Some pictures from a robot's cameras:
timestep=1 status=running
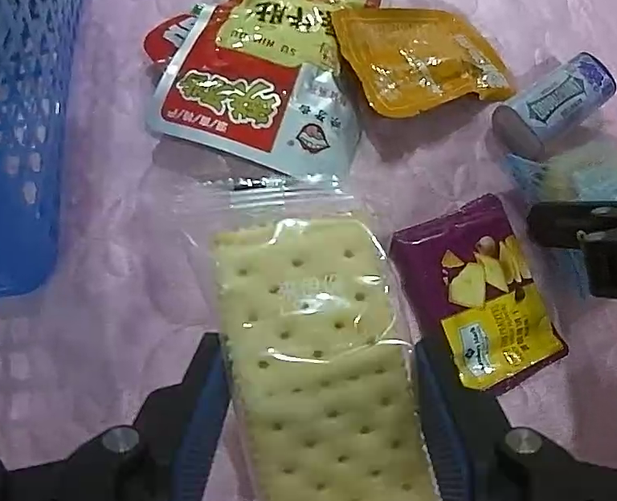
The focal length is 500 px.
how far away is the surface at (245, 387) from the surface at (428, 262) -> ~9.7 cm.
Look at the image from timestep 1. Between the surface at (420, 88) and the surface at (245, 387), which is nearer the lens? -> The surface at (245, 387).
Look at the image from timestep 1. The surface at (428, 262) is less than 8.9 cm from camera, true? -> No.
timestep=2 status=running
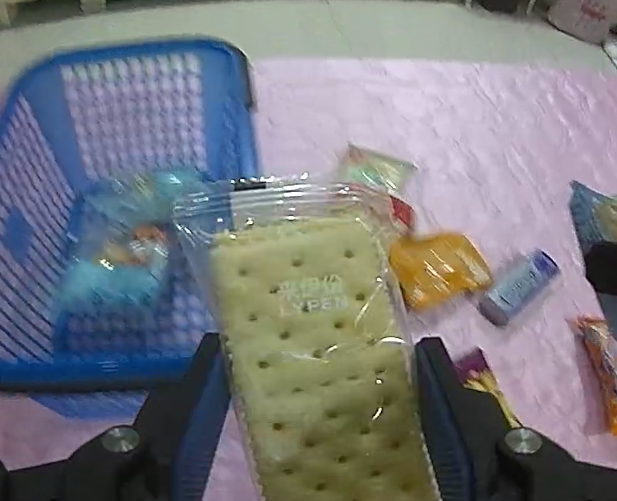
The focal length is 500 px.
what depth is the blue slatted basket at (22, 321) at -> ~28.5 cm.
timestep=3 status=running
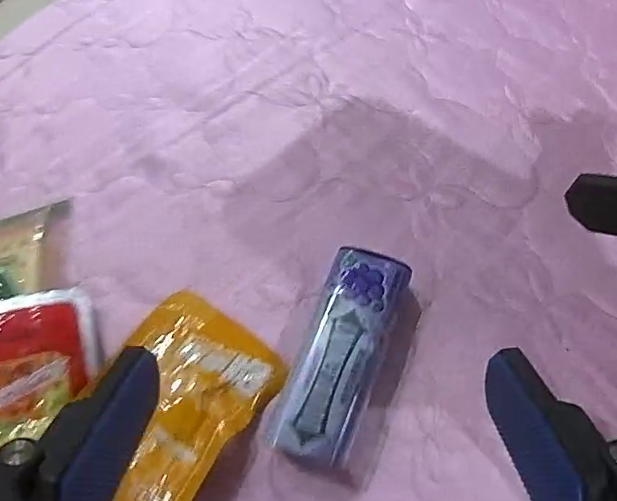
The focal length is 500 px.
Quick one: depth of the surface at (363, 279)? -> ~17.0 cm.
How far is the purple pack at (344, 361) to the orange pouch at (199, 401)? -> ~5.4 cm.
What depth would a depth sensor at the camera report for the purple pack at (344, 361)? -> ~16.0 cm.
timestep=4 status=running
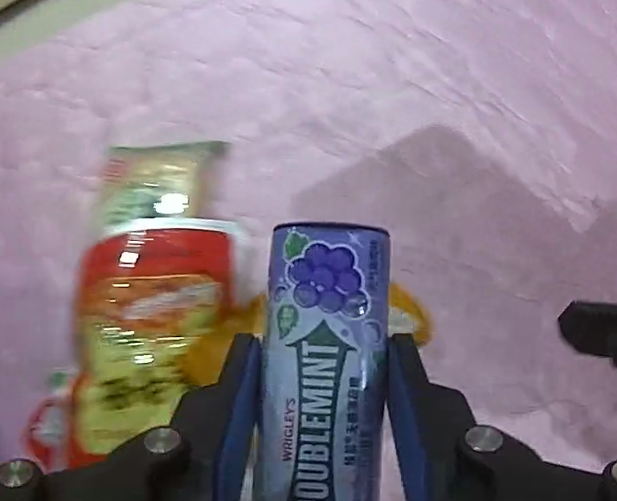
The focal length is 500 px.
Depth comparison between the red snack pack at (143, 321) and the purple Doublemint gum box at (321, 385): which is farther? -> The red snack pack.
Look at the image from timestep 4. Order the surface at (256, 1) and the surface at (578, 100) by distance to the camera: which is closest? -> The surface at (578, 100).
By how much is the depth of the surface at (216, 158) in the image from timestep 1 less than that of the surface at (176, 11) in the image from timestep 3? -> 8.4 cm.
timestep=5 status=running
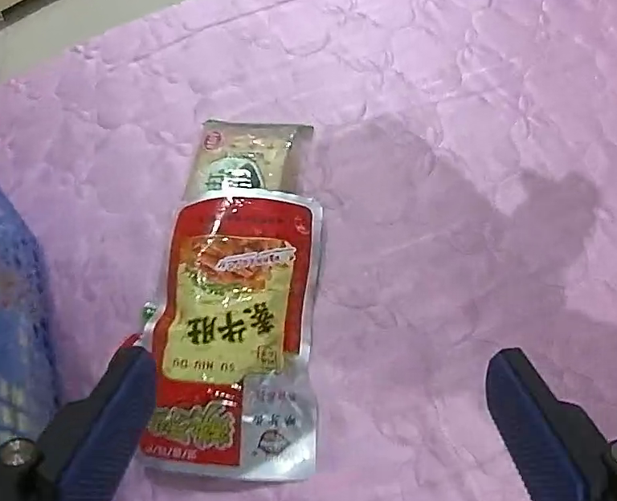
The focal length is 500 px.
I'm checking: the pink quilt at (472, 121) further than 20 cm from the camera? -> Yes.
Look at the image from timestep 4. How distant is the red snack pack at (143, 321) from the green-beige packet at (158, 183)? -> ~7.0 cm.
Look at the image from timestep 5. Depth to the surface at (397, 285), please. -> ~24.4 cm.
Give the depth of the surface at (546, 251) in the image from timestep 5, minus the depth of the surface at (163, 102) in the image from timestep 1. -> 6.2 cm.
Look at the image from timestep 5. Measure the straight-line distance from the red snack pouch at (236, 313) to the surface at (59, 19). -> ~133.9 cm.
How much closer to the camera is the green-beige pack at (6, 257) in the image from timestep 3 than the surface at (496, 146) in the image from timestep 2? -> 30.6 cm.
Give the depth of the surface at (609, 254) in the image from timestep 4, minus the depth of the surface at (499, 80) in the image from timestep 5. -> -10.7 cm.
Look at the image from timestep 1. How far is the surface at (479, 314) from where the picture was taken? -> ~17.5 cm.
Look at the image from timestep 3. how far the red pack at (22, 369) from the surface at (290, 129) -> ~15.9 cm.
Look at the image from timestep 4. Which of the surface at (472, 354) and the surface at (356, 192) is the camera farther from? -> The surface at (356, 192).
